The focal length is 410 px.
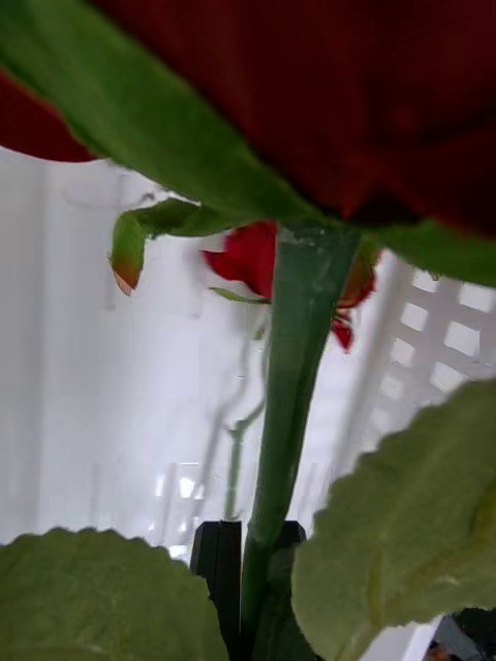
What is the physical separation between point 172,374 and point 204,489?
0.095 metres

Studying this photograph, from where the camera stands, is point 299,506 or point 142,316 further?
point 299,506

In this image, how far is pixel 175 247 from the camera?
0.766ft

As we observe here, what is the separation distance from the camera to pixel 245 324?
260 mm

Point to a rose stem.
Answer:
(296, 392)

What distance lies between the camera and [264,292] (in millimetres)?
247

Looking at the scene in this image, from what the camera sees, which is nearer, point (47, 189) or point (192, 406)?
point (47, 189)

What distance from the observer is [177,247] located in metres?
0.234

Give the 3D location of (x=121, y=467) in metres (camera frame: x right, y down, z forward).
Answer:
(-0.081, 0.091, 0.272)

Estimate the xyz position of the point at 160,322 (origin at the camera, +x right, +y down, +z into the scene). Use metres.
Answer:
(-0.050, -0.006, 0.246)

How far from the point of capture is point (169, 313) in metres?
0.246

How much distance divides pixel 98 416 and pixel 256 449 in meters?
0.112

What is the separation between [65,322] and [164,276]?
6.2cm

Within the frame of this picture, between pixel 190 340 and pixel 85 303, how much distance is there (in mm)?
66

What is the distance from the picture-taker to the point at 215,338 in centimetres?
25.8

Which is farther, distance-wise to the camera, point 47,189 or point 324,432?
point 324,432

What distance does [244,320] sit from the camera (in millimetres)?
259

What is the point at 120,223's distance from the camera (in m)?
0.221
